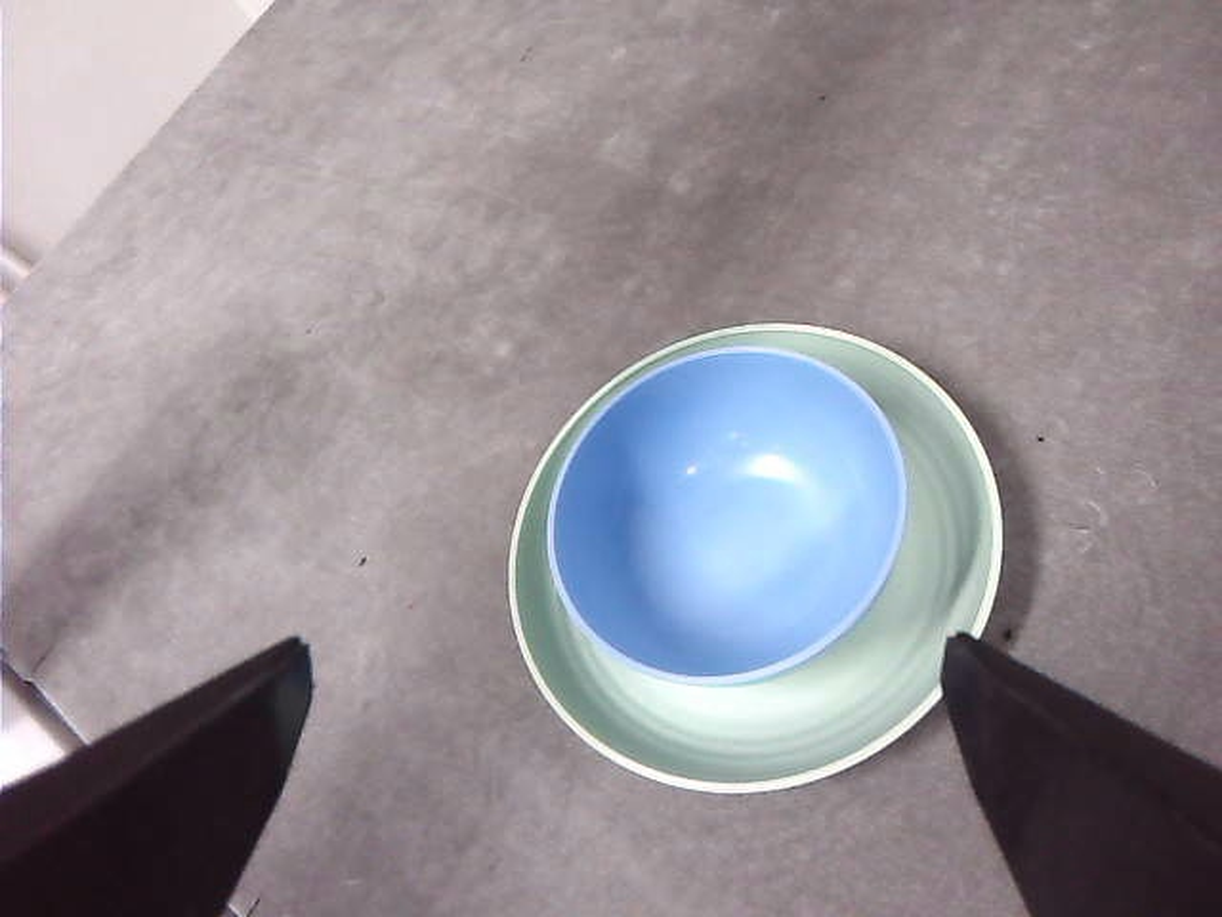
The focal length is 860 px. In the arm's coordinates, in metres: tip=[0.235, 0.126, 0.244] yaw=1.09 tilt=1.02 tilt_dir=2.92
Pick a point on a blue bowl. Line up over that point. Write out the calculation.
Blue bowl: pixel (728, 507)
Spot straight below the gripper: (880, 888)
Gap right in the picture ≈ -0.039 m
Gap up in the picture ≈ 0.151 m
Picture right, in the arm's axes = (cos(yaw), sin(yaw)) = (cos(1.09), sin(1.09)) = (0.462, 0.887)
Picture up, in the arm's axes = (-sin(yaw), cos(yaw)) = (-0.887, 0.462)
Move = gap right * picture right + gap up * picture up = -0.039 * (0.462, 0.887) + 0.151 * (-0.887, 0.462) = (-0.152, 0.035) m
New position = tip + move = (0.235, 0.126) + (-0.152, 0.035) = (0.083, 0.161) m
Distance to move = sqrt((-0.152)^2 + 0.035^2) = 0.156 m
Lined up before moving (within 0.02 m)? 0.156 >= 0.02, so no
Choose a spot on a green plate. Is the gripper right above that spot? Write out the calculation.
Green plate: pixel (795, 726)
Spot straight below the gripper: (880, 888)
Gap right in the picture ≈ -0.022 m
Gap up in the picture ≈ 0.055 m
Picture right, in the arm's axes = (cos(yaw), sin(yaw)) = (cos(1.09), sin(1.09)) = (0.462, 0.887)
Picture up, in the arm's axes = (-sin(yaw), cos(yaw)) = (-0.887, 0.462)
Move = gap right * picture right + gap up * picture up = -0.022 * (0.462, 0.887) + 0.055 * (-0.887, 0.462) = (-0.059, 0.006) m
New position = tip + move = (0.235, 0.126) + (-0.059, 0.006) = (0.176, 0.132) m
Distance to move = sqrt((-0.059)^2 + 0.006^2) = 0.059 m
Lined up (within 0.02 m)? 0.059 >= 0.02, so no
